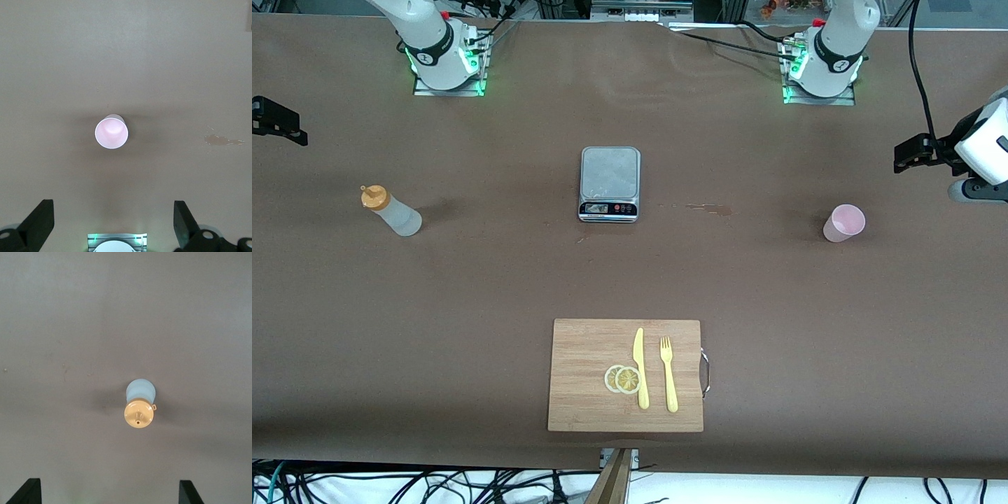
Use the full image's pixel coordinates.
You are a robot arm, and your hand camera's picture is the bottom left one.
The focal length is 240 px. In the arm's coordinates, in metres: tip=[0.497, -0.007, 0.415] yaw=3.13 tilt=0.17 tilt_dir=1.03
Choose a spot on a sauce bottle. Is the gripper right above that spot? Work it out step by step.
Sauce bottle: pixel (140, 403)
Where the gripper would land: (135, 380)
Offset right in the image ≈ 0.014 m
Offset up in the image ≈ -0.015 m
Image right, in the arm's axes = (cos(yaw), sin(yaw)) = (cos(3.13), sin(3.13)) = (-1.000, 0.012)
Image up, in the arm's axes = (-sin(yaw), cos(yaw)) = (-0.012, -1.000)
Move = offset right × image right + offset up × image up = 0.014 × (-1.000, 0.012) + (-0.015) × (-0.012, -1.000) = (-0.014, 0.015) m
Goal = tip + move = (0.497, -0.007) + (-0.014, 0.015) = (0.483, 0.008) m
Length of the move = √((-0.014)² + 0.015²) = 0.021 m
Lined up (within 0.02 m)? 0.021 ≥ 0.02, so no
